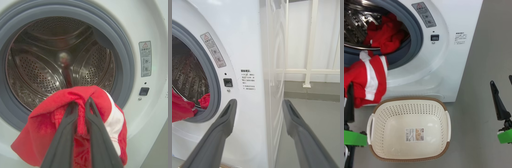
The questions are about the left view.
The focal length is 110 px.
<question>So is the steel drum near (57,58) further from the camera than 10 inches, would you say? Yes or no?</question>
<answer>Yes</answer>
<question>Say the depth of the spot at (165,40). [inches]</question>
<answer>Roughly 9 inches</answer>
<question>Find the distance between the spot at (1,21) and the camera. [inches]</question>
<answer>Roughly 7 inches</answer>
<question>Give me the range from the camera to the spot at (135,72). [inches]</question>
<answer>Roughly 11 inches</answer>
